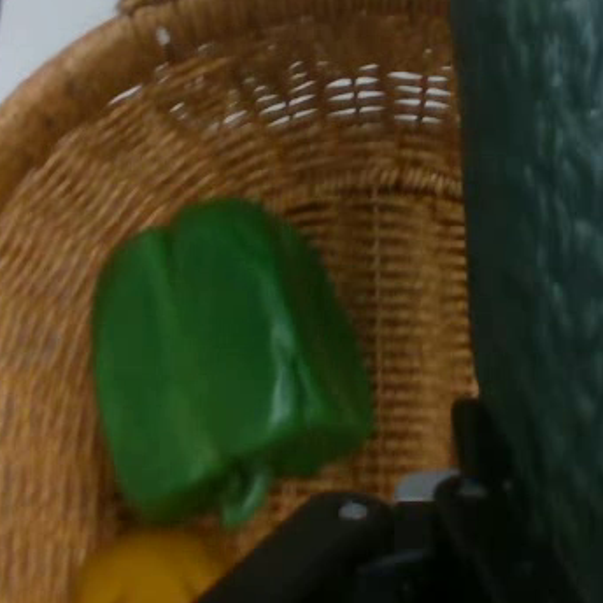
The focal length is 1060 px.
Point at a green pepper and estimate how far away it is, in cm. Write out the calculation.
Pixel: (228, 354)
Edges: (148, 227), (273, 487)
Size in the image = sqrt((273 - 148)^2 + (487 - 227)^2) = 288 px
True size: about 8.1 cm
Depth = focal length * true size / size in the image = 1060 * 8.1 / 288 = 29.8 cm
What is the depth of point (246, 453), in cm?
27.6
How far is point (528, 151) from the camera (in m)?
0.143
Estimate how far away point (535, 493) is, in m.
0.148
